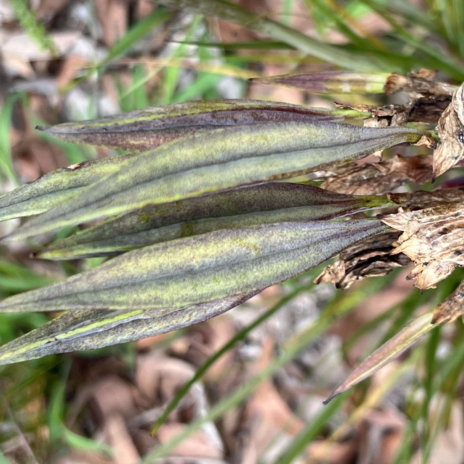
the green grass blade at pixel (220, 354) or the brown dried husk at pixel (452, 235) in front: The brown dried husk.
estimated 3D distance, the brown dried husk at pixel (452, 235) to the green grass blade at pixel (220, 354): 10 centimeters.
